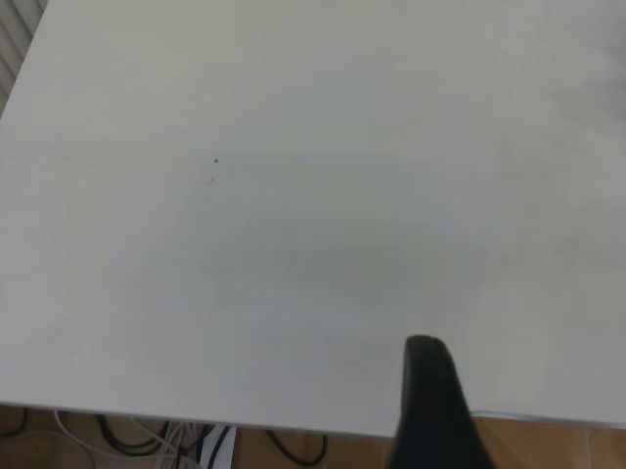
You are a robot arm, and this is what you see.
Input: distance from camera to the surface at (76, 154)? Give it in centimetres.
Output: About 58.5 cm
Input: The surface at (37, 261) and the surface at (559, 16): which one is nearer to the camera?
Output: The surface at (37, 261)
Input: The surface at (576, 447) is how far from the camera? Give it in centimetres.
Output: About 142.1 cm
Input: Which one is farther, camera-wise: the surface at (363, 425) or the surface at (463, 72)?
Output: The surface at (463, 72)
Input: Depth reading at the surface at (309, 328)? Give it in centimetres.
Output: About 50.2 cm
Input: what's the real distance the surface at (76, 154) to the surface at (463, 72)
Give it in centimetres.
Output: About 39.1 cm
